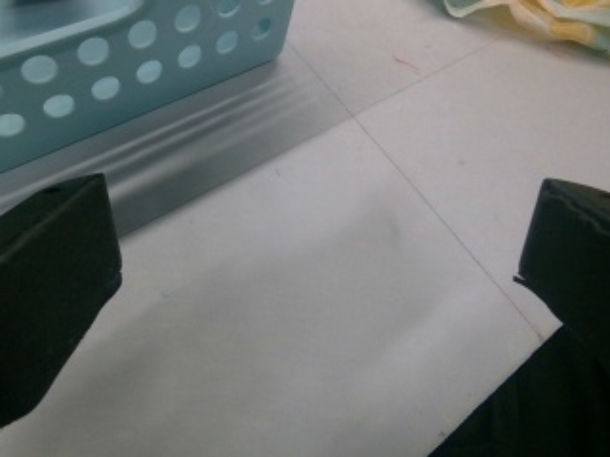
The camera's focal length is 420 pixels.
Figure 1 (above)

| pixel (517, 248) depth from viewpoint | 15.8 cm. |
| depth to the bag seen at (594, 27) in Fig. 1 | 20.8 cm. |
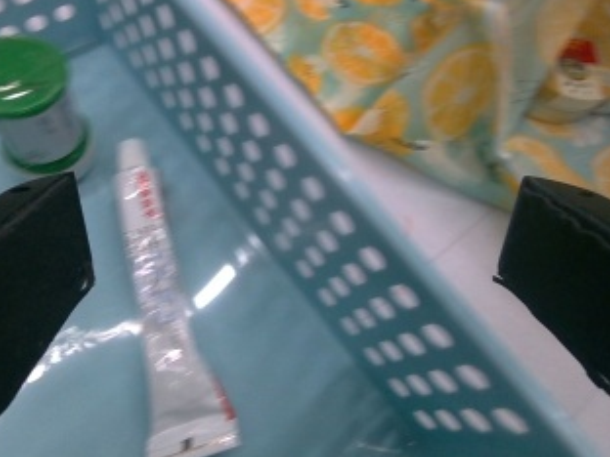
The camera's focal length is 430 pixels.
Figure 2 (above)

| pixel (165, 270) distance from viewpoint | 16.8 cm. |
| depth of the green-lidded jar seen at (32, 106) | 14.5 cm. |
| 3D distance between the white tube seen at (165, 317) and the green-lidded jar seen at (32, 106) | 9.2 cm. |
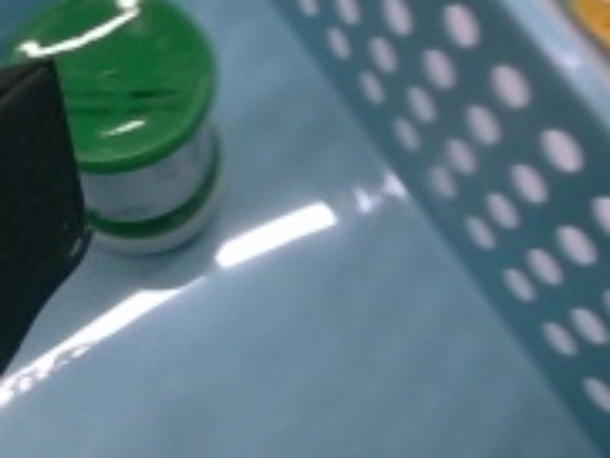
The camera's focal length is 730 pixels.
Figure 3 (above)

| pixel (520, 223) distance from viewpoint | 15.0 cm. |
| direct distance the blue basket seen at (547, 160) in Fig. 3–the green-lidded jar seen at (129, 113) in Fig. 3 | 7.8 cm. |
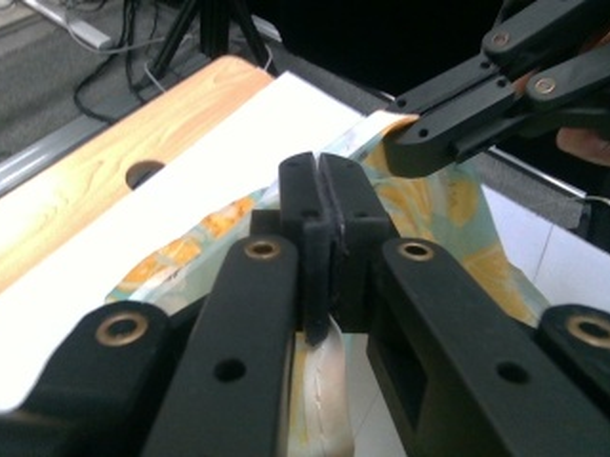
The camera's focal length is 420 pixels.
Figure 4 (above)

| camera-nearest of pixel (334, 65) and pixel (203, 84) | Pixel (203, 84). |
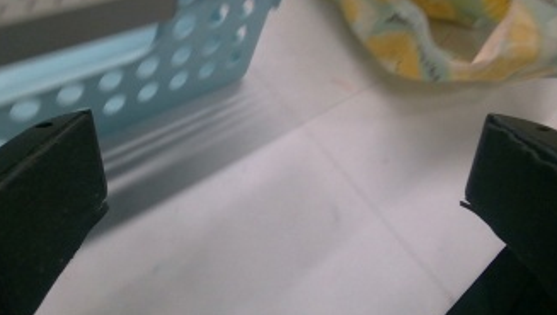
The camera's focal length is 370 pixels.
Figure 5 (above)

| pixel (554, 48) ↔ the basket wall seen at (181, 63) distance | 21.2 cm. |
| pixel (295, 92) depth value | 20.6 cm. |
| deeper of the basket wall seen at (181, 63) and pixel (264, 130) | Pixel (264, 130). |
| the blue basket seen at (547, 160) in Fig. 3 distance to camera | 13.0 cm. |
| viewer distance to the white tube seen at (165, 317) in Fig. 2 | 16.2 cm. |
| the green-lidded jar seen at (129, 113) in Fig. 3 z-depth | 13.8 cm. |
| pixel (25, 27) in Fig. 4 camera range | 142.1 cm. |
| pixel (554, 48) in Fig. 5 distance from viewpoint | 22.0 cm. |
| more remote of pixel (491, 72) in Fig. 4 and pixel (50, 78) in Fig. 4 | Pixel (50, 78) in Fig. 4. |
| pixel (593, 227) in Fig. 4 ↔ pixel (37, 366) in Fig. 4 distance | 93.6 cm. |
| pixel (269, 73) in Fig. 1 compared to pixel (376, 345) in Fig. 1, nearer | Pixel (376, 345) in Fig. 1. |
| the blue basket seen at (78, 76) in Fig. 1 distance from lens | 11.7 cm. |
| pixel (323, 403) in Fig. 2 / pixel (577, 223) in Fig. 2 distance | 13.6 cm. |
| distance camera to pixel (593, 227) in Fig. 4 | 82.8 cm. |
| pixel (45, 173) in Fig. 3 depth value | 8.5 cm. |
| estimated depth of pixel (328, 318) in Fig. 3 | 18.3 cm. |
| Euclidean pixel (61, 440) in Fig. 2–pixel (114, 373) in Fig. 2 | 3.0 cm. |
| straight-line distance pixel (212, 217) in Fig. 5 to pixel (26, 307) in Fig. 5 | 9.7 cm. |
